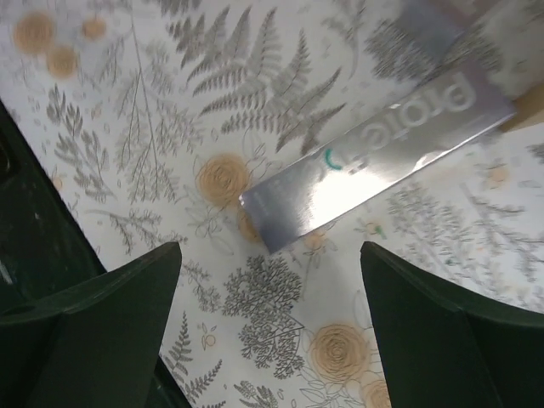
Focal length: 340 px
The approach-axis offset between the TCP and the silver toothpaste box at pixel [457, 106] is 3.7 inches.
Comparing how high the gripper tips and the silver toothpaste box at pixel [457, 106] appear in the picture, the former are lower.
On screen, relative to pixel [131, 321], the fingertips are higher.
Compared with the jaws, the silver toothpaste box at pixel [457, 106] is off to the right.
